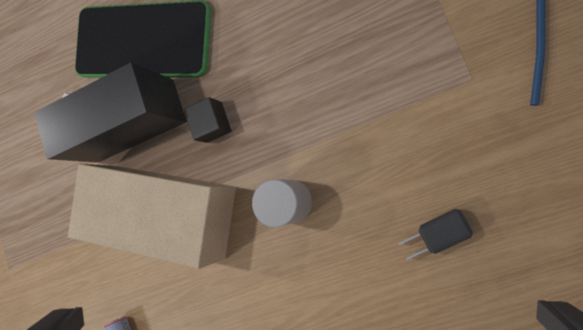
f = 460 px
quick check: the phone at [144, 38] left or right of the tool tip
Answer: Left.
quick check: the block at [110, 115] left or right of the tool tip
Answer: Left.
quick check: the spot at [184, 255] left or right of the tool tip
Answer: Left.
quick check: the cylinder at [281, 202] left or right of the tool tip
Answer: Left.
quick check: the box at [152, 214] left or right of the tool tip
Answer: Left.
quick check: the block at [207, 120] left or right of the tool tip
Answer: Left.
